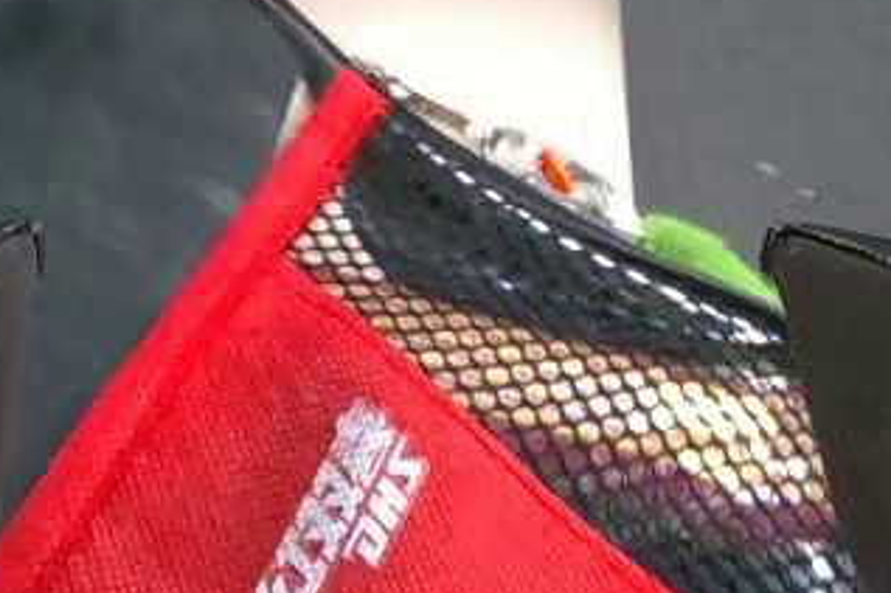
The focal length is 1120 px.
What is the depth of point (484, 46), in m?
0.276
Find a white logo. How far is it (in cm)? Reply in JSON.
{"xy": [363, 484], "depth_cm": 18.0}
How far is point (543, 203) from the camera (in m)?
0.214
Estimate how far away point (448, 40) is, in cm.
27.5
